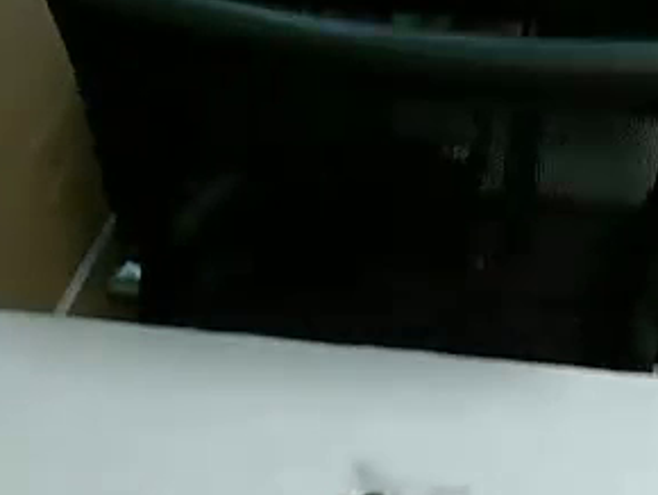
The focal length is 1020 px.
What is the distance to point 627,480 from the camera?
0.533 meters

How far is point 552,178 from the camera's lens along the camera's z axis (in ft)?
2.296

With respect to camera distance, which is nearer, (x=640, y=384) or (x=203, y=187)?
(x=640, y=384)

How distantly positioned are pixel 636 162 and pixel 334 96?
204mm

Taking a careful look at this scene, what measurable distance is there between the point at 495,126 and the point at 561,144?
4.5cm

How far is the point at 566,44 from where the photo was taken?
59.6 centimetres

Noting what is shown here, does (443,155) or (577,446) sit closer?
(577,446)

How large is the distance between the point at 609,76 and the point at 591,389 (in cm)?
18.5

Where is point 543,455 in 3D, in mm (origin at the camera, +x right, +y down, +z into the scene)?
(118, 115, 552)

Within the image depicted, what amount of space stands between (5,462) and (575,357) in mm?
455

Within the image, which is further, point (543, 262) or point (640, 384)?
point (543, 262)

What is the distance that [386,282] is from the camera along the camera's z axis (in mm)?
797

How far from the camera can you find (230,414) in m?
0.588

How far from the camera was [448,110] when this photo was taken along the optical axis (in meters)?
0.656

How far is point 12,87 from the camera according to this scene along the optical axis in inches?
56.55

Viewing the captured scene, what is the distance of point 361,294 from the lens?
0.809 meters

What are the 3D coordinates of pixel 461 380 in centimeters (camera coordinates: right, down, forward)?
(8.0, 8.0, 61.4)
